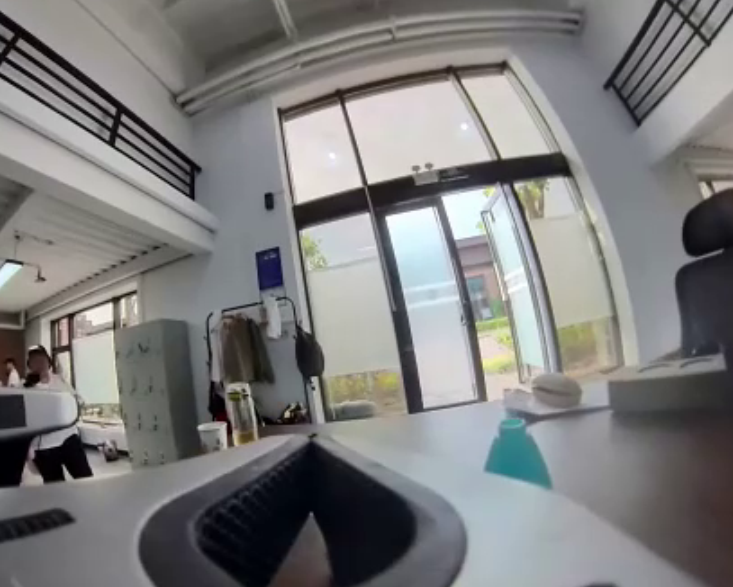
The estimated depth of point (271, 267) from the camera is 2.764 meters.
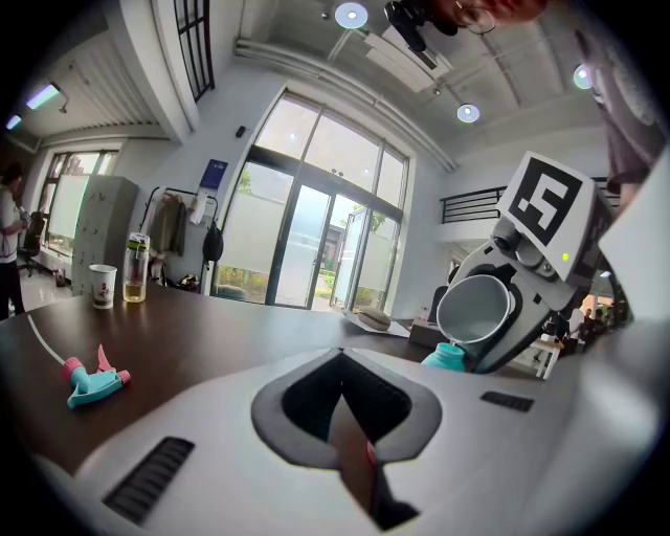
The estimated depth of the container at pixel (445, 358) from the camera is 0.111 meters.
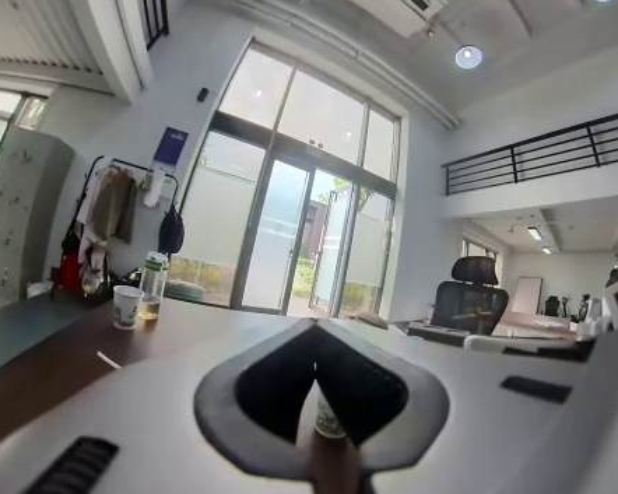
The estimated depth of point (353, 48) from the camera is 2.671 meters.
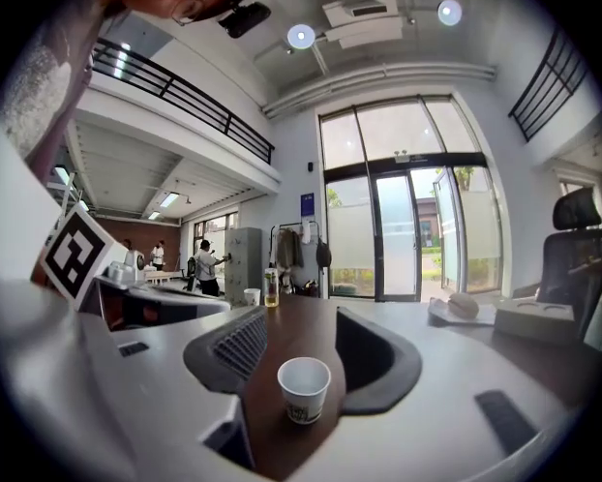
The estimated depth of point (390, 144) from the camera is 2.283 meters.
